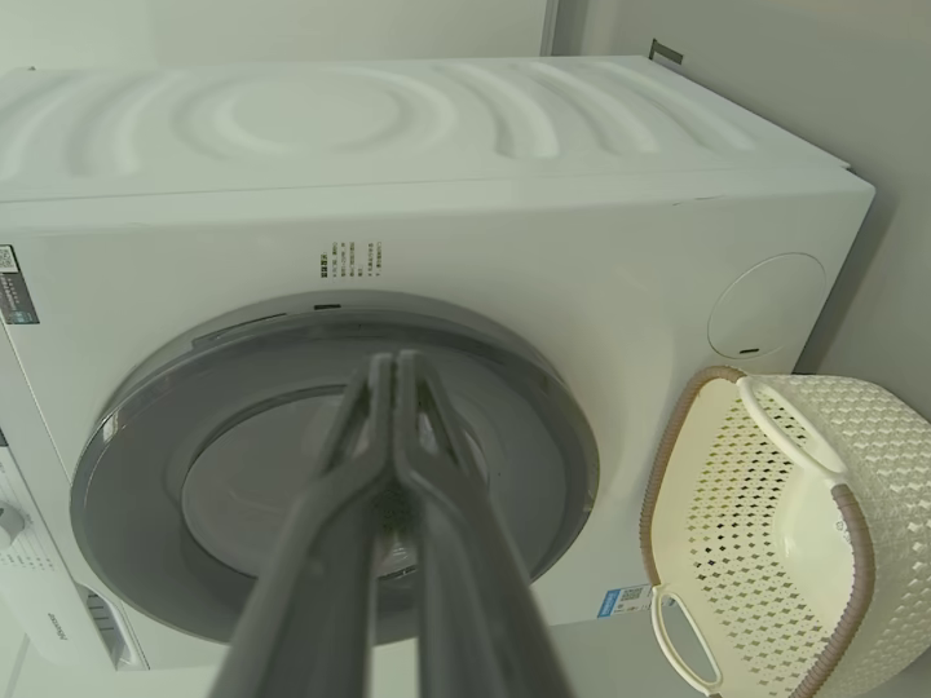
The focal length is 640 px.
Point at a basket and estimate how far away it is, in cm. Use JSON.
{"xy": [820, 524], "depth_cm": 59.8}
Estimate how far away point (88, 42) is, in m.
0.912
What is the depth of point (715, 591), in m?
0.624
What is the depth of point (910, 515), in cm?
40.4
